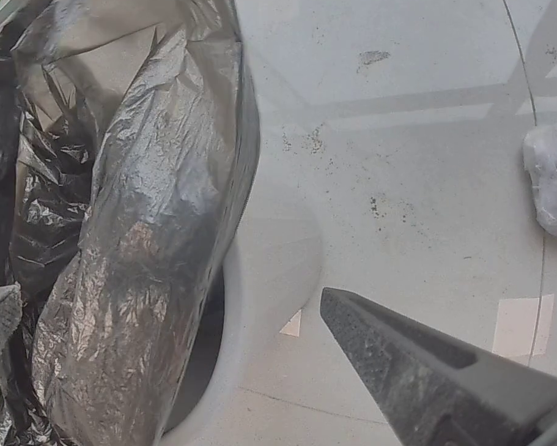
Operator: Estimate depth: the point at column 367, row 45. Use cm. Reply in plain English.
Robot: From the look of it, the point at column 367, row 45 is 33.4 centimetres from the camera.
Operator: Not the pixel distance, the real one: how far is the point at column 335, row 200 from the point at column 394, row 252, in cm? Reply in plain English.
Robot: The direct distance between the point at column 335, row 200 and the point at column 394, row 252 works out to 8.2 centimetres.
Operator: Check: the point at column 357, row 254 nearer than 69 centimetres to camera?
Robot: yep
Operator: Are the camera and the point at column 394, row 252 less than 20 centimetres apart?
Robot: nope
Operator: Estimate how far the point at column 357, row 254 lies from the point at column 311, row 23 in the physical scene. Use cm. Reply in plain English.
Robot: From the point at column 311, row 23 to the point at column 357, row 254 it is 27.8 centimetres.
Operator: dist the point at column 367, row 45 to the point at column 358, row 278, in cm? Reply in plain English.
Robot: The segment joining the point at column 367, row 45 and the point at column 358, row 278 has a length of 25.4 centimetres.
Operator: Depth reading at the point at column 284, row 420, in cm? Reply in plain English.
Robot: The camera sees the point at column 284, row 420 at a depth of 38.0 centimetres.
